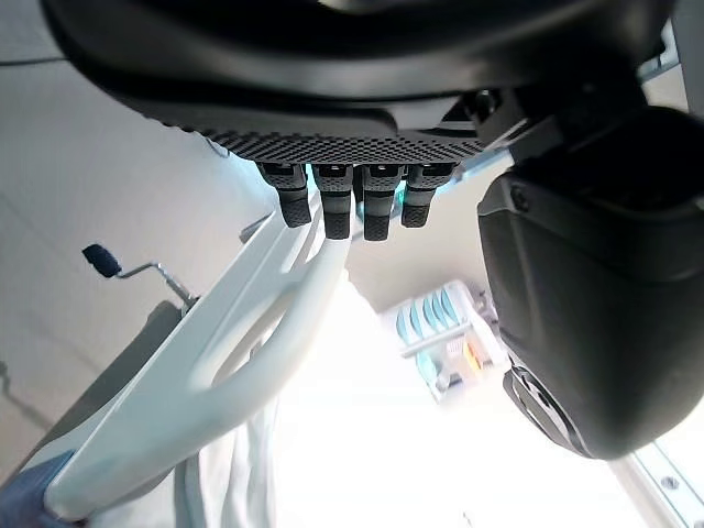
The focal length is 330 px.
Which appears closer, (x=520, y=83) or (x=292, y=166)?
(x=520, y=83)

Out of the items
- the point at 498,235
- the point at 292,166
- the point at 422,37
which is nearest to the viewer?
the point at 422,37

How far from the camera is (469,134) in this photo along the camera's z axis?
69 mm

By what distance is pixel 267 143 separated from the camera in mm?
71

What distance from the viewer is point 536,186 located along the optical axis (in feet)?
0.19

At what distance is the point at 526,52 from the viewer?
0.05 metres

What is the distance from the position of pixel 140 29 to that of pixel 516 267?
2.84 inches

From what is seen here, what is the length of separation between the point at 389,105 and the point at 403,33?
11mm

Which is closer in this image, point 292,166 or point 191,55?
point 191,55

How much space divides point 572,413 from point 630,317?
1.10 inches

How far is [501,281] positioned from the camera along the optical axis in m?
0.07

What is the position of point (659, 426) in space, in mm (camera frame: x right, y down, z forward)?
(56, 29, 64)

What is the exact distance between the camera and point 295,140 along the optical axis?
6.9 centimetres

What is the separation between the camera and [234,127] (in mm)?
61

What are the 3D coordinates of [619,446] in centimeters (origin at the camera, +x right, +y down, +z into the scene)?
(5.0, 3.4, 6.7)

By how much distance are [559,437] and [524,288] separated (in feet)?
0.14

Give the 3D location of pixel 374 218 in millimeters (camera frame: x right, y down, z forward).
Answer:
(4, -33, 188)

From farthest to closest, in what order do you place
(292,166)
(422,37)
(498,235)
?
(292,166)
(498,235)
(422,37)

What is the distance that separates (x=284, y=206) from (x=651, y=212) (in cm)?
13.6

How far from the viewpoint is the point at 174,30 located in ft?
0.15

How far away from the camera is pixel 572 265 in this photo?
0.06m
